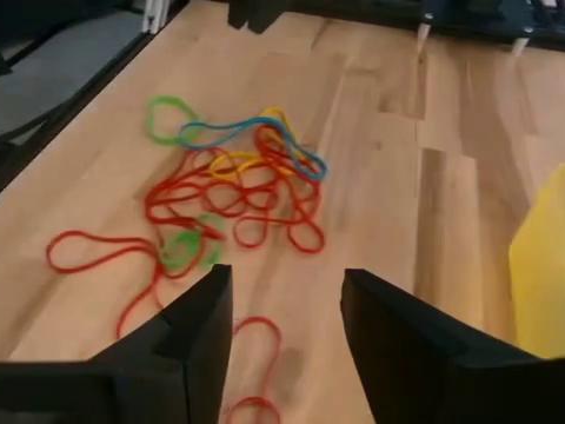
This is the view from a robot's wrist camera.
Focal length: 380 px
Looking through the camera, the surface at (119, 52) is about 41.6 centimetres away.
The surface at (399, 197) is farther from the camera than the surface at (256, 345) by 8.2 centimetres.
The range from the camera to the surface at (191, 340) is 6.3 centimetres.
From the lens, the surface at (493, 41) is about 46.4 centimetres away.
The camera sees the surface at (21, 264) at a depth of 24.3 centimetres.
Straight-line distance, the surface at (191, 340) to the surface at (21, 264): 24.2 centimetres.
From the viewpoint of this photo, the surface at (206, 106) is 36.4 centimetres away.
